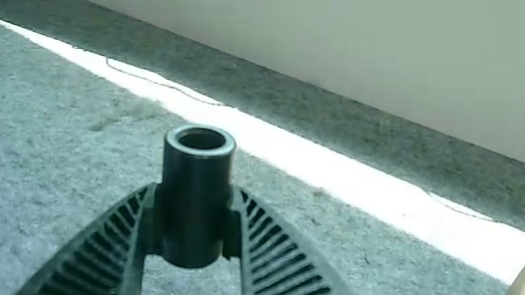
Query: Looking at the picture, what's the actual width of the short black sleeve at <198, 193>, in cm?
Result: 1.8
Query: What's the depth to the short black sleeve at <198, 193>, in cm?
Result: 11.6
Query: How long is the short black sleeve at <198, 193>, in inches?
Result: 1.5
